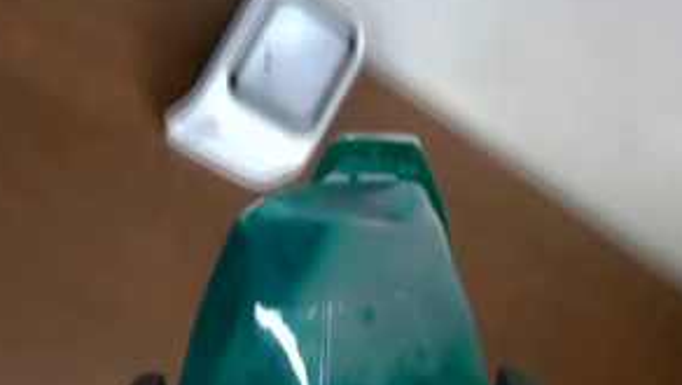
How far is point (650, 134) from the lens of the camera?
2.019 feet

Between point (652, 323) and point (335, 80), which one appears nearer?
point (335, 80)

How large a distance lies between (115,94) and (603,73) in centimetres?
35.2

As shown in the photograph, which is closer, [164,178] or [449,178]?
[164,178]

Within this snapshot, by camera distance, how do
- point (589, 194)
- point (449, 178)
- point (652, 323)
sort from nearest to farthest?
point (449, 178), point (589, 194), point (652, 323)

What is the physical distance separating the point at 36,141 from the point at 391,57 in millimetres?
288

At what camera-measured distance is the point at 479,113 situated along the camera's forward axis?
0.670 metres

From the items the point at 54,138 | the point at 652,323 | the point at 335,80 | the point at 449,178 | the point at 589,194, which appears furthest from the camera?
the point at 652,323

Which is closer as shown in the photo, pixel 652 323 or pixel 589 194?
pixel 589 194

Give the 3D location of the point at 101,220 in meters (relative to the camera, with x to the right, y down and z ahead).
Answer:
(-0.157, 0.018, 0.501)

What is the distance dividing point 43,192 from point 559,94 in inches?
15.37

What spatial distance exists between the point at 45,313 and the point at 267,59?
213 mm

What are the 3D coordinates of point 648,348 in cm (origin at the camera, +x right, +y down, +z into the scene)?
(34.5, 17.5, 86.1)

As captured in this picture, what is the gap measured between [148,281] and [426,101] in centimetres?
30.0

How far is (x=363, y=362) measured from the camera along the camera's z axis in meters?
0.082

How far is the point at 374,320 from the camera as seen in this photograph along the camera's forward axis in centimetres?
8.5

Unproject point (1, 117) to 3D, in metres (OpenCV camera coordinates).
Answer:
(-0.211, -0.047, 0.468)

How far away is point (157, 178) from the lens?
0.528 metres

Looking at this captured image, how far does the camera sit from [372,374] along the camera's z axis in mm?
82

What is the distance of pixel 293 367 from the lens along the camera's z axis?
0.081 meters

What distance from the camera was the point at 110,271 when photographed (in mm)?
501

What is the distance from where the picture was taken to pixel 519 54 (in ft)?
1.869

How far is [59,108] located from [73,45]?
1.75 inches
